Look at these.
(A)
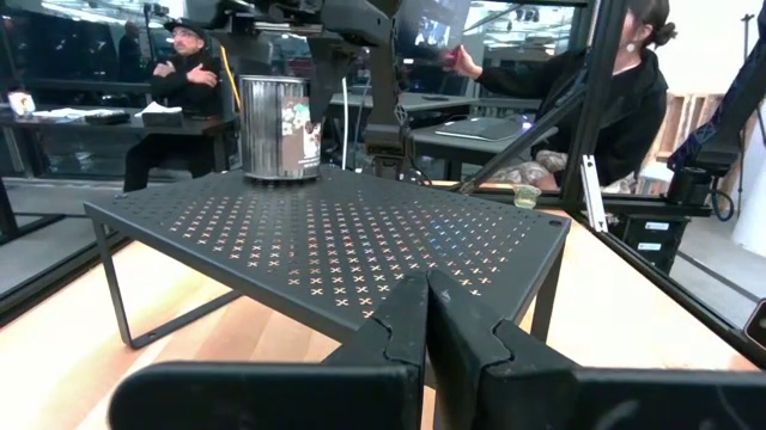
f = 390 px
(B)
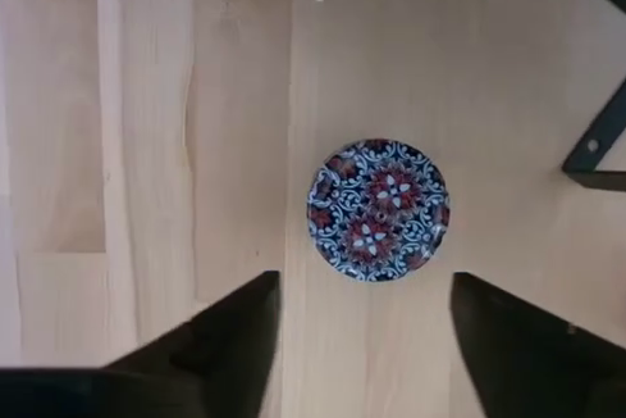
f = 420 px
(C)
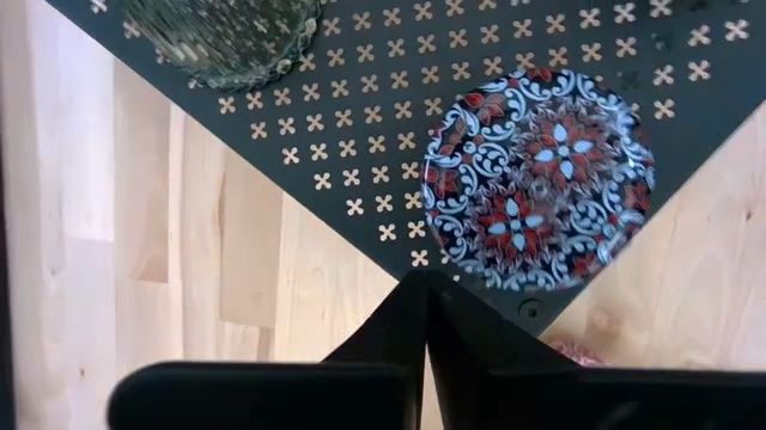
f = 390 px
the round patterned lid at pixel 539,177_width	60 millimeters
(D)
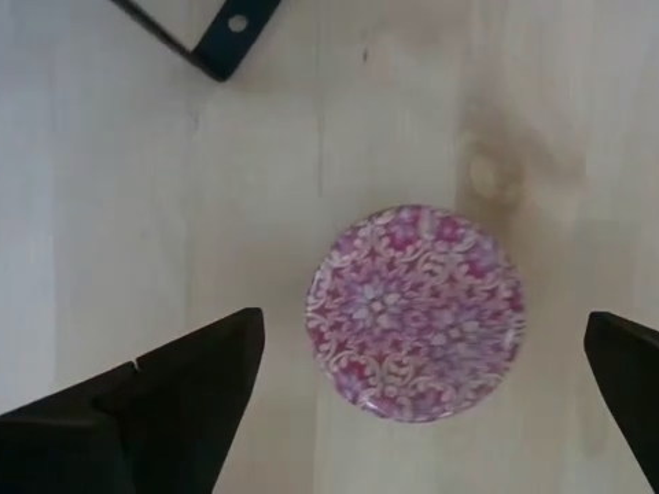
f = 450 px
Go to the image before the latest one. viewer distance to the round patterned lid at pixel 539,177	103 millimeters
